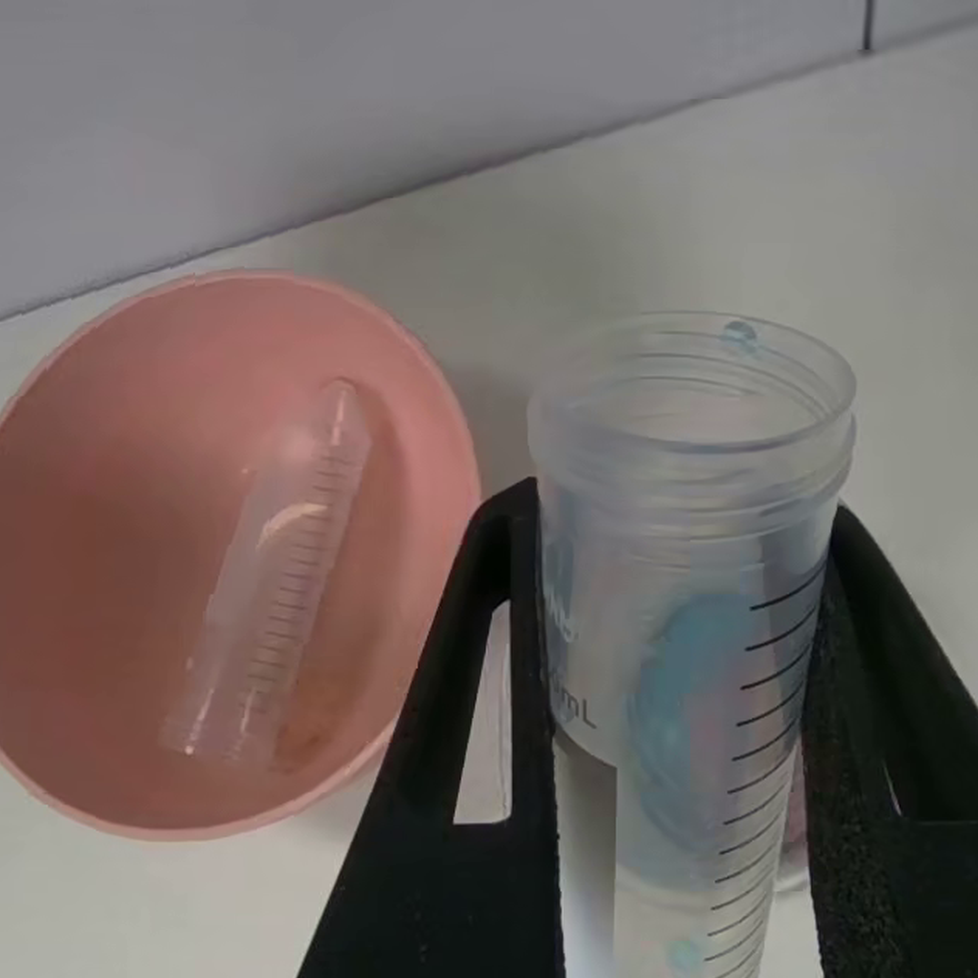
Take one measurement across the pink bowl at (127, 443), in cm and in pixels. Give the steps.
Actual span ≈ 15.0 cm
Edges: (96, 825), (302, 278)
Span in the image = √((302 − 96)² + (825 − 278)²) = 585 px
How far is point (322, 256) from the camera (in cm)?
36.2
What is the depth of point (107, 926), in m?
0.320
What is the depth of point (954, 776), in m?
0.084
